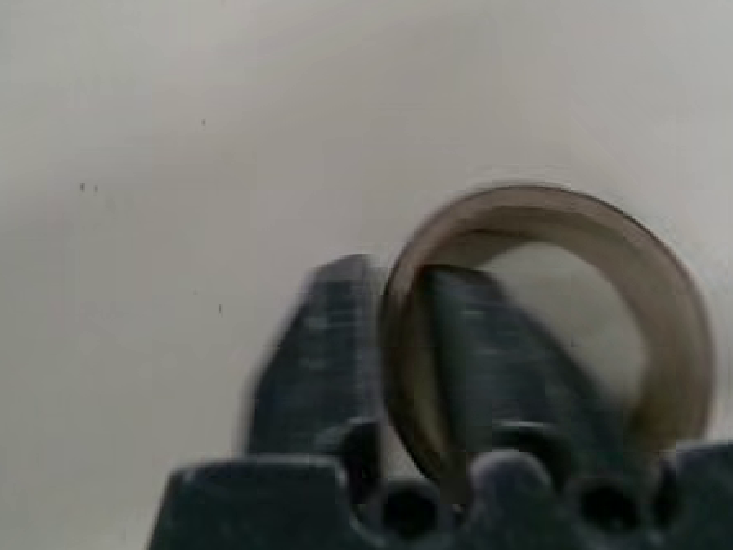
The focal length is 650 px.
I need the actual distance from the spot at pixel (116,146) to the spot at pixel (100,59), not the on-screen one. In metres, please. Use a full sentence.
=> Between the spot at pixel (116,146) and the spot at pixel (100,59), the distance is 0.020 m.
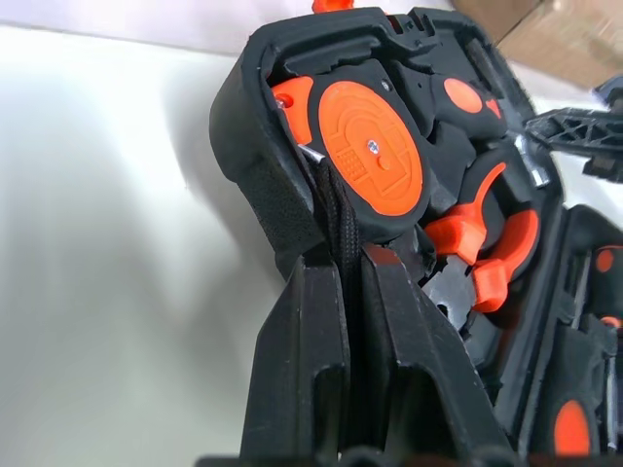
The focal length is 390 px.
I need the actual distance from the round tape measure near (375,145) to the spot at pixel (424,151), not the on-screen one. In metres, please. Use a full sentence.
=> Between the round tape measure near (375,145) and the spot at pixel (424,151), the distance is 0.028 m.
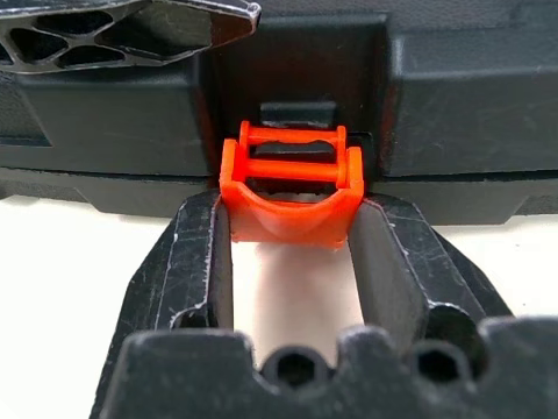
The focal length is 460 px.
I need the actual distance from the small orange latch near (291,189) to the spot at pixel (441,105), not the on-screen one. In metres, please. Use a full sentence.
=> Between the small orange latch near (291,189) and the spot at pixel (441,105), the distance is 0.036 m.
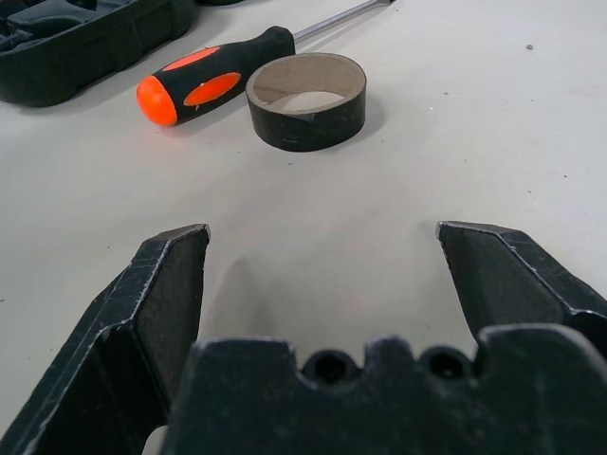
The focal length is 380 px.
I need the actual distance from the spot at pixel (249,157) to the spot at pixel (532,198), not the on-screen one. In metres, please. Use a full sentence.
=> Between the spot at pixel (249,157) and the spot at pixel (532,198), the distance is 0.109 m.
